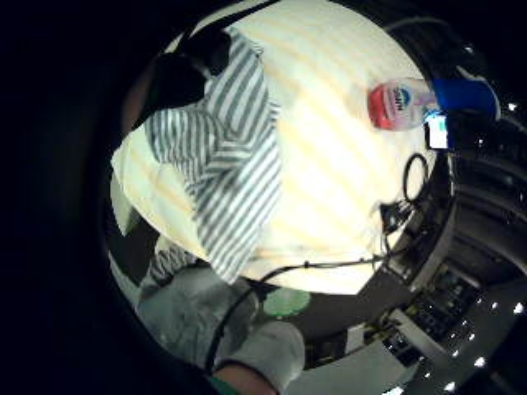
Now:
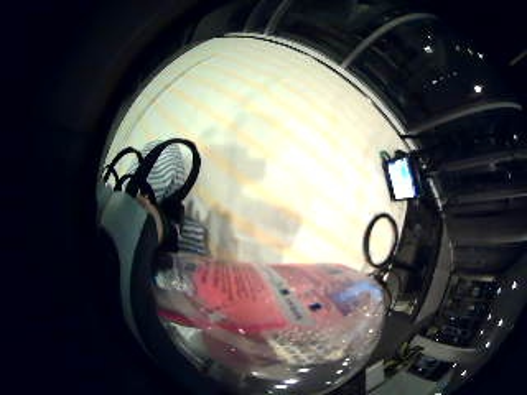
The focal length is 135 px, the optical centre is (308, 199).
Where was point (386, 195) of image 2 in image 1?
[423, 139]
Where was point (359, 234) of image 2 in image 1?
[404, 162]
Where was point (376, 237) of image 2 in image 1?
[412, 172]
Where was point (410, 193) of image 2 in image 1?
[443, 144]
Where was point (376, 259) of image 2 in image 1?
[409, 191]
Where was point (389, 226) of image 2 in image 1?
[422, 169]
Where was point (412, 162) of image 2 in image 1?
[448, 122]
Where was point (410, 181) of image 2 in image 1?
[445, 134]
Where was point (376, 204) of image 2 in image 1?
[416, 143]
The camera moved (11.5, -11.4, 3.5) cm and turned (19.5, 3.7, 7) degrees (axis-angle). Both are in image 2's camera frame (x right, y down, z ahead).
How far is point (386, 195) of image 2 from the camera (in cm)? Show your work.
In image 1: (423, 139)
Lens distortion: too large to triangulate
Estimated depth ≈ 37.7 cm
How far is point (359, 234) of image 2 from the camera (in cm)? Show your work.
In image 1: (404, 162)
Lens distortion: too large to triangulate
Estimated depth ≈ 32.1 cm
